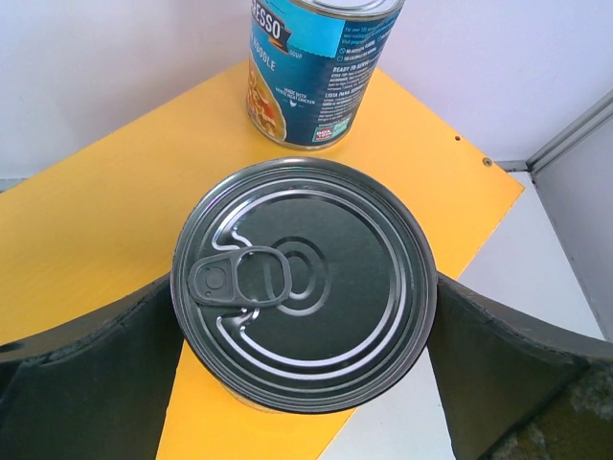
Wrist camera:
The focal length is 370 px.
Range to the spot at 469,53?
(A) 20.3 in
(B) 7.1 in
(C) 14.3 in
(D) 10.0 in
(A)

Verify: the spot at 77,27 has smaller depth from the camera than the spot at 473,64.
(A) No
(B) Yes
(B)

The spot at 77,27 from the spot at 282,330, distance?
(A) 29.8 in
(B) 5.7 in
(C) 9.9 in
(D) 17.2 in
(D)

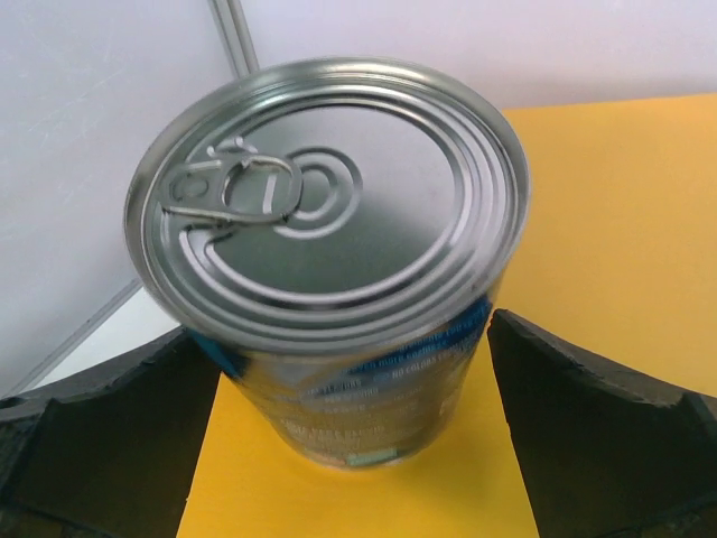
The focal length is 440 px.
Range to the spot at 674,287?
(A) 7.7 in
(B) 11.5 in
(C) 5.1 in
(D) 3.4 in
(A)

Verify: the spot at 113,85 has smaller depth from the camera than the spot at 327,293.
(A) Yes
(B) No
(B)

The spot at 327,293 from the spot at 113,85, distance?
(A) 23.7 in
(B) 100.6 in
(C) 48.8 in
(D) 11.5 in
(A)

